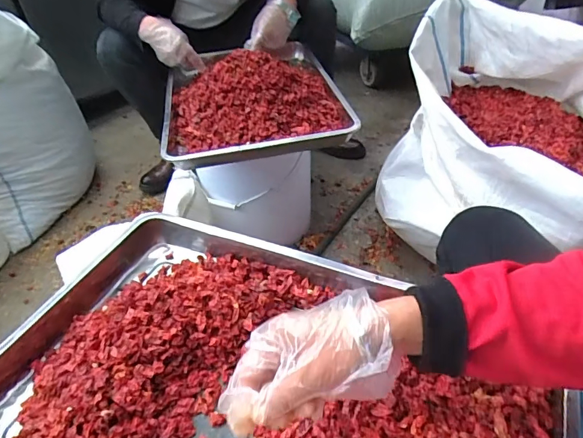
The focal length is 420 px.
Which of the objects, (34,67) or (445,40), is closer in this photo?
(445,40)

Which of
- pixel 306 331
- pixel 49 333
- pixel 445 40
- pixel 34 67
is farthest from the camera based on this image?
pixel 34 67

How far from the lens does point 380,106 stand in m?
1.715

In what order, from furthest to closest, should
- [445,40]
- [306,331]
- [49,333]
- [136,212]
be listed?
[136,212], [445,40], [49,333], [306,331]

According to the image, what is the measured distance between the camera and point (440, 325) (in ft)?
1.083

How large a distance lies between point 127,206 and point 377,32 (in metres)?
1.076

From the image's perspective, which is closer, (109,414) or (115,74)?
(109,414)

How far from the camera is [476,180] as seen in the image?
80.2 centimetres

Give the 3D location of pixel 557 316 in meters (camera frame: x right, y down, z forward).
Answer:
(0.204, 0.074, 0.324)

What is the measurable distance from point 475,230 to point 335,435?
336 mm

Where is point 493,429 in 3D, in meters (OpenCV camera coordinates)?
(0.181, 0.189, 0.379)

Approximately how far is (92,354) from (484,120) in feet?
3.079

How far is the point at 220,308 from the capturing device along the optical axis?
50.6 centimetres

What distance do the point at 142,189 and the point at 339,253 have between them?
0.713 metres

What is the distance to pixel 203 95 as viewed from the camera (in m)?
0.959

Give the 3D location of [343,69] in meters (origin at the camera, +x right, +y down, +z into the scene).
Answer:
(0.247, -0.710, 2.012)

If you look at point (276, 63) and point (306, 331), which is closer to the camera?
point (306, 331)

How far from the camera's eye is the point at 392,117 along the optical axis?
1668 millimetres

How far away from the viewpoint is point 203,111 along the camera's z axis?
93.5cm

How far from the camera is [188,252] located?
0.640 m

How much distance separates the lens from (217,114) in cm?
91.2

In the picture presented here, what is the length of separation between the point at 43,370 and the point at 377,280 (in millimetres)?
411

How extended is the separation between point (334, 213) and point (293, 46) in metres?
0.507
